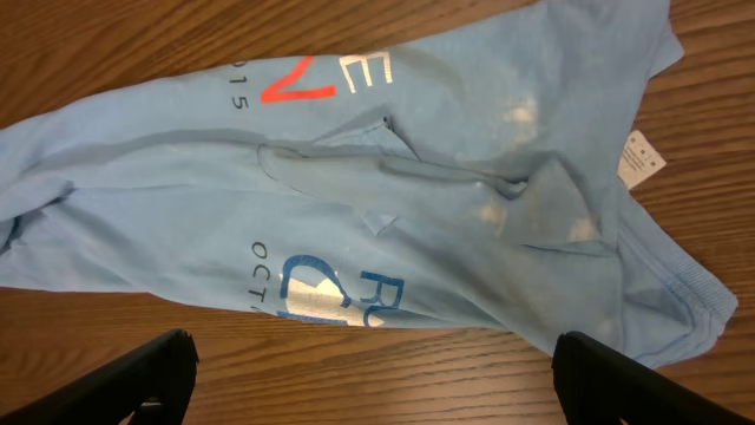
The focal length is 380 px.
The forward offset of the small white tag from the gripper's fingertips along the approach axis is 14 cm.
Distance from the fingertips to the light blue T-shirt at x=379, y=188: 16 cm.
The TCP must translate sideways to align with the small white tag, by 15 cm to the right.
